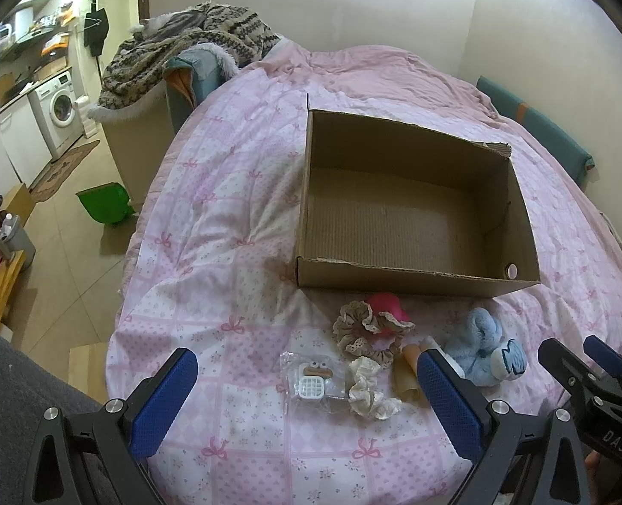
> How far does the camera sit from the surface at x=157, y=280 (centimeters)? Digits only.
28.8
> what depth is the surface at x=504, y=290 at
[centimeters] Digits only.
25.9
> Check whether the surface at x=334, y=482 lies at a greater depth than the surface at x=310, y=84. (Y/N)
N.
